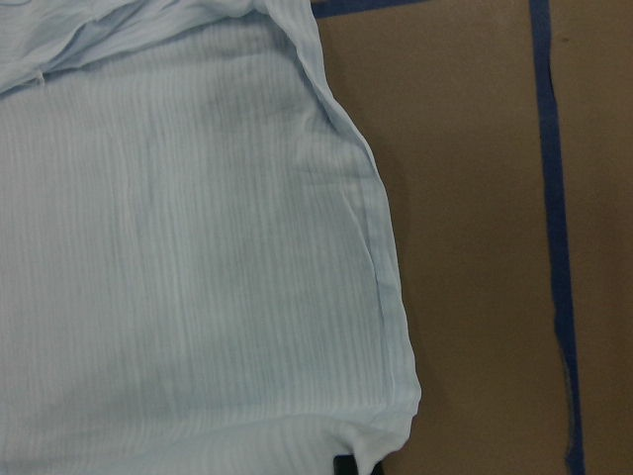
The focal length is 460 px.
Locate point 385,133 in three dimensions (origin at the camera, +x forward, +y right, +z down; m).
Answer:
(0.260, 0.038, -0.059)

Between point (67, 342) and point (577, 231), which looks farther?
point (67, 342)

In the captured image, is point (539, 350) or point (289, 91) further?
point (289, 91)

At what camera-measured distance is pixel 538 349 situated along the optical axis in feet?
0.786

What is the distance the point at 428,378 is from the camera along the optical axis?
24.9 cm

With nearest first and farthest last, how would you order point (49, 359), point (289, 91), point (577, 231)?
1. point (577, 231)
2. point (289, 91)
3. point (49, 359)

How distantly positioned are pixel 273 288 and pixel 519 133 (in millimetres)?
161

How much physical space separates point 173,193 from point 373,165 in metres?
0.122

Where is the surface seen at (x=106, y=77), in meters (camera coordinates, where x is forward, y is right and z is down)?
(0.293, -0.135, -0.102)

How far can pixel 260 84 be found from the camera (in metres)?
0.273

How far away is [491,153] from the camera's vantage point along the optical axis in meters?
0.249

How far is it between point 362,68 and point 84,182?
0.615 feet

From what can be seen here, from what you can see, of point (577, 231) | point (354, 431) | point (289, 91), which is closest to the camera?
point (354, 431)

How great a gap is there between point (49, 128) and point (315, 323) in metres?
0.214

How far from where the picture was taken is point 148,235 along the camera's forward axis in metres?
0.281

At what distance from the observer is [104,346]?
28.4cm

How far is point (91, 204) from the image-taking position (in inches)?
11.40

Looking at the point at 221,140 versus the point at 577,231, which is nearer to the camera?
the point at 577,231

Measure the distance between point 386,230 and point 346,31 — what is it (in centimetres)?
11.9

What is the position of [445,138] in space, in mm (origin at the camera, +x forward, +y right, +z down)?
(254, 71, -54)

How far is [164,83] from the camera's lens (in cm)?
28.5

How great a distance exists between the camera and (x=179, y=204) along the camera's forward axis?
279mm

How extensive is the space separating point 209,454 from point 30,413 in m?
0.151
